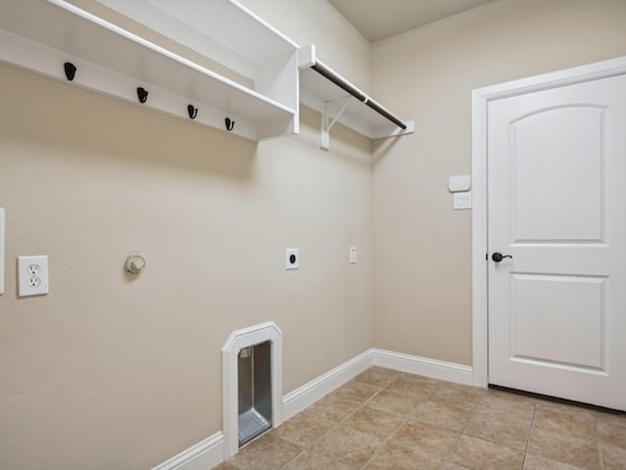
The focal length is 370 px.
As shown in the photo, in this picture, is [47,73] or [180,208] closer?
[47,73]

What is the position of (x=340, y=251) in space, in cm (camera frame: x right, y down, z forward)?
(19, 12, 262)

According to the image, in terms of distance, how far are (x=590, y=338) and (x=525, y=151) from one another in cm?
122

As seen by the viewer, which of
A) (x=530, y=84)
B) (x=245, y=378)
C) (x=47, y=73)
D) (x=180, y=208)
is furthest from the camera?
(x=530, y=84)

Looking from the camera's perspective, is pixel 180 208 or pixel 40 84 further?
pixel 180 208

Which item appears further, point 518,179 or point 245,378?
point 518,179

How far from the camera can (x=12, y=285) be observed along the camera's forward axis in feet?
3.52

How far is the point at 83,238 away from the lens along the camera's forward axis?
4.03 ft

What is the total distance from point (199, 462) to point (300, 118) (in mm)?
1842

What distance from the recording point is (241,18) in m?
1.49

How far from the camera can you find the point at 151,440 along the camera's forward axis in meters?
1.43

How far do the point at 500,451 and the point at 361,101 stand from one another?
2054 mm

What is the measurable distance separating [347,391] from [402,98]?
7.25 feet

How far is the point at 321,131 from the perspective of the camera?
2397mm

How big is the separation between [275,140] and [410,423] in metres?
1.74

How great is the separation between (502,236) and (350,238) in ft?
3.38

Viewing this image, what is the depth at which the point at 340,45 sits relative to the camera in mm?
2629

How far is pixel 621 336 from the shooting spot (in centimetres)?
215

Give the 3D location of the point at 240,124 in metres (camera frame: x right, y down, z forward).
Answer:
(-0.35, -0.53, 1.77)

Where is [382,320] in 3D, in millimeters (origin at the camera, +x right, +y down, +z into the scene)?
(558, 690, 2981)

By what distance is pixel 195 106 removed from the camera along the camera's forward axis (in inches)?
61.2

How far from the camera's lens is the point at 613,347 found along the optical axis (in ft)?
7.12

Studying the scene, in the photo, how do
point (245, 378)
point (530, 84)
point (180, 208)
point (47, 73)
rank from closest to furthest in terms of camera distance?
point (47, 73) → point (180, 208) → point (245, 378) → point (530, 84)
